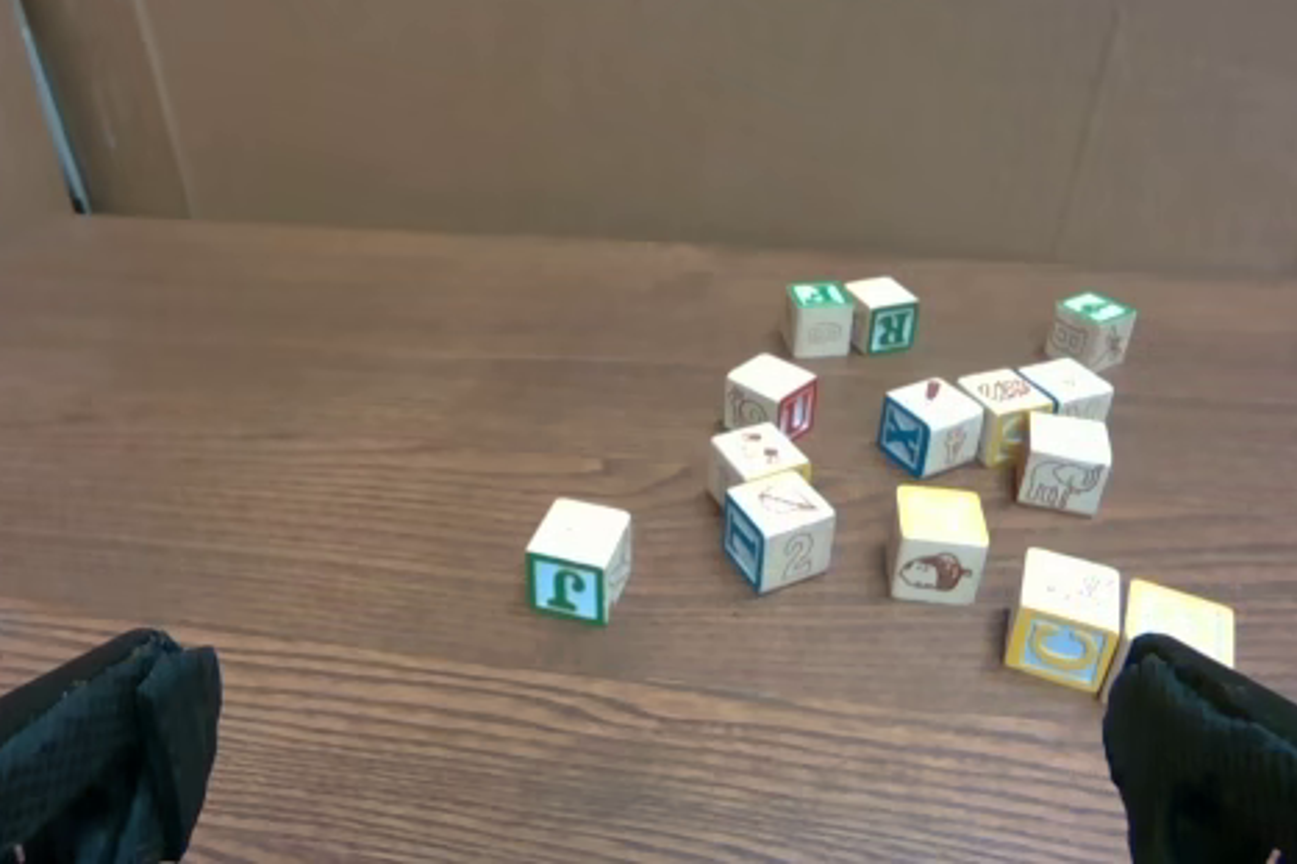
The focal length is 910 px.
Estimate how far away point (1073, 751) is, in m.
0.277
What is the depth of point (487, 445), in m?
0.421
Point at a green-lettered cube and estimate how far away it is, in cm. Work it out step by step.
Location: (579, 557)
Edges: (565, 615), (591, 504)
Size in pixels = sqrt((591 - 565)^2 + (615 - 504)^2) = 114 px
Actual size: about 4.0 cm
Depth = focal length * actual size / size in pixels = 910 * 4.0 / 114 = 31.9 cm
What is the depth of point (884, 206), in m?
0.603
